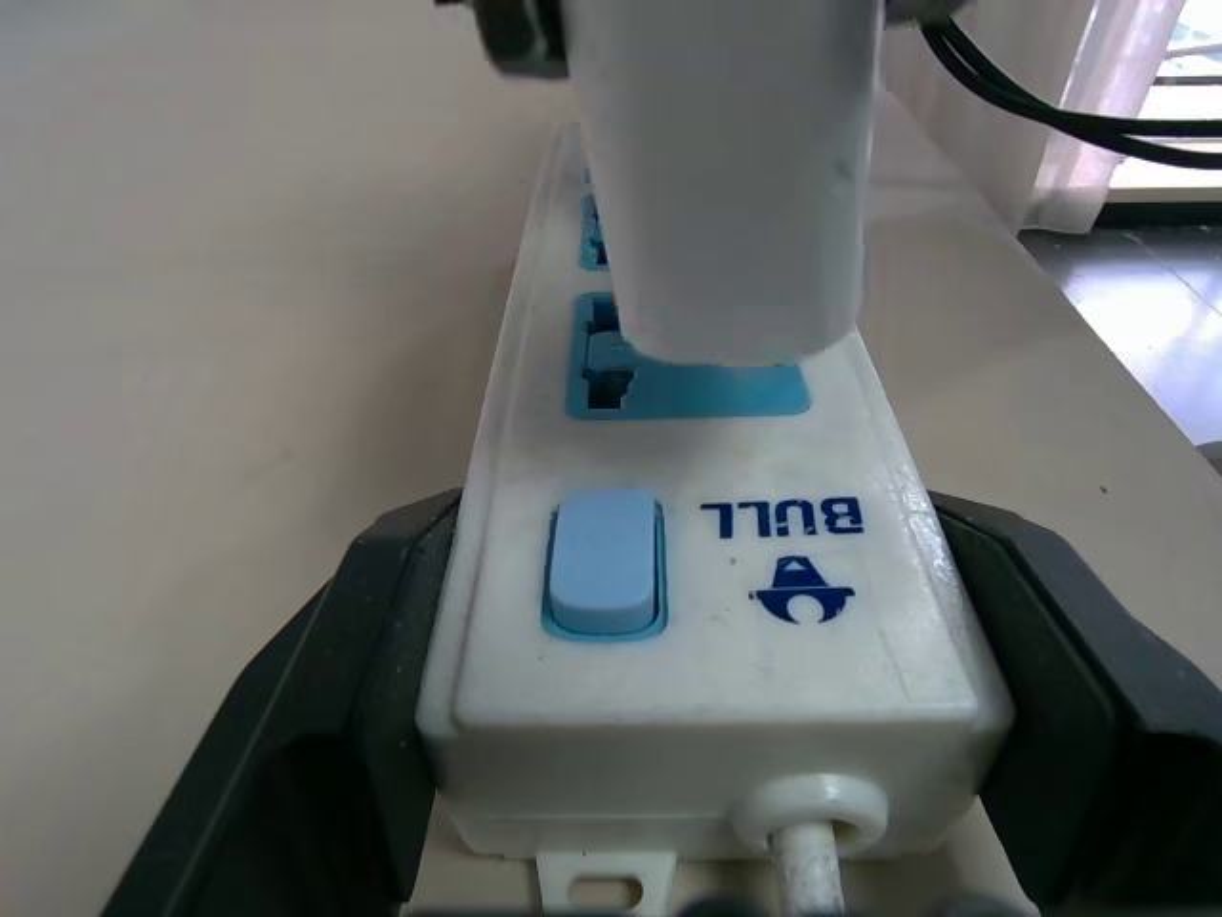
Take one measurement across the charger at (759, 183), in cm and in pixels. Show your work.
Actual size ≈ 2.2 cm
Edges: (592, 183), (867, 183)
Size in pixels = 867 − 592 = 275 px
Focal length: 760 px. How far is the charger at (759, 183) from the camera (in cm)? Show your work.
Depth = focal length × actual size ÷ size in pixels = 760 × 2.2 ÷ 275 = 6.1 cm
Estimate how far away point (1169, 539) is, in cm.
12.7
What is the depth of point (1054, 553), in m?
0.078
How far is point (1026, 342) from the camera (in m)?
0.171
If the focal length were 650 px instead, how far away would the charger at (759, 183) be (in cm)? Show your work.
Depth = focal length × actual size ÷ size in pixels = 650 × 2.2 ÷ 275 = 5.2 cm
